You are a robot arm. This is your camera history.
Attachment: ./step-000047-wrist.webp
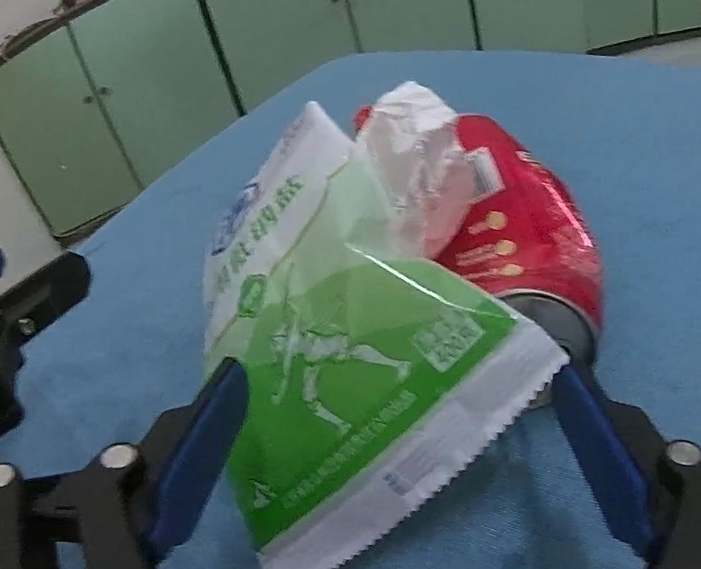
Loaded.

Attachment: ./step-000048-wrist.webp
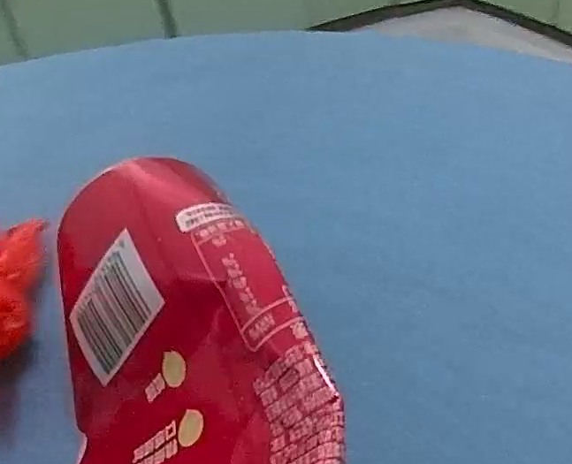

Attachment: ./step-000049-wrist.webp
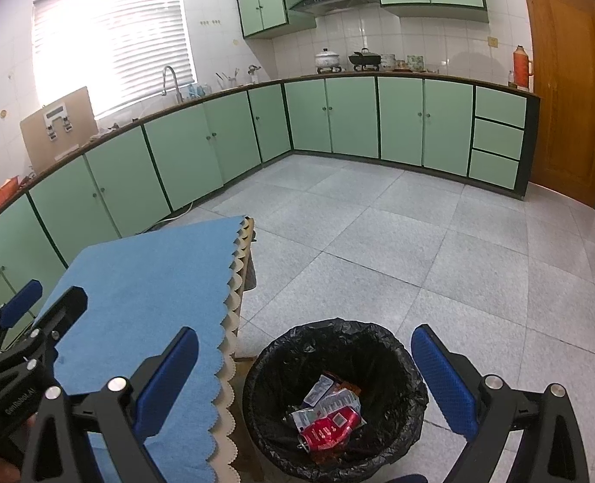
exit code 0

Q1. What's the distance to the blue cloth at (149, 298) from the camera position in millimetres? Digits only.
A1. 403

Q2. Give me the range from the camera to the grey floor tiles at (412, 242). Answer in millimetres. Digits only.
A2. 1227

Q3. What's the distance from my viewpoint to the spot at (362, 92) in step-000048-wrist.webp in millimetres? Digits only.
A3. 298

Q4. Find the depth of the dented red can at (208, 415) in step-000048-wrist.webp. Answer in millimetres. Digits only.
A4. 102

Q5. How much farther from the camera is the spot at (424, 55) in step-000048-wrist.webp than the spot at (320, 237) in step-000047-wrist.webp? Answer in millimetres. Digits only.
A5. 195

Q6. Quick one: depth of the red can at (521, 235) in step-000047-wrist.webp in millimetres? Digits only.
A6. 185

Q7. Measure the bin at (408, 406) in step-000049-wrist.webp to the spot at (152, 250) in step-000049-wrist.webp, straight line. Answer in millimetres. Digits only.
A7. 613

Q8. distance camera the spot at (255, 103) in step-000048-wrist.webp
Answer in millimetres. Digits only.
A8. 299

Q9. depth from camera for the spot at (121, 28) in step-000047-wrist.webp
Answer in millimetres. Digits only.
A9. 1172

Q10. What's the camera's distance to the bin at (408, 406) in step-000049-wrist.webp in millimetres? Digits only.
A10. 376

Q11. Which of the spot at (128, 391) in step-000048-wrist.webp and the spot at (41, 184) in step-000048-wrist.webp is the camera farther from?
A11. spot at (41, 184) in step-000048-wrist.webp

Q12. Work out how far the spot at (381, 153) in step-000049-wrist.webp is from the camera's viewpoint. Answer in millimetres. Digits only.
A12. 2025

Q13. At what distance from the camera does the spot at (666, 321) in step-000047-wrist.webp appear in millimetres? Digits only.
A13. 159

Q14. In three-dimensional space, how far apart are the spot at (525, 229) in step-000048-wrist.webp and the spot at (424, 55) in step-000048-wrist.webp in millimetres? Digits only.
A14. 183

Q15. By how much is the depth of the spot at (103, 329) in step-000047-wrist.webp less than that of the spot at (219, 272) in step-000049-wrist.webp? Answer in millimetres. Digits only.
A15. 153

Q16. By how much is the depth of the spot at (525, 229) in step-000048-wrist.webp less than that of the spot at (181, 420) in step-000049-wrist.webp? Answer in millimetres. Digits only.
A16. 30

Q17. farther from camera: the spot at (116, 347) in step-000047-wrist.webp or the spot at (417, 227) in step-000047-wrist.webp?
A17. spot at (116, 347) in step-000047-wrist.webp

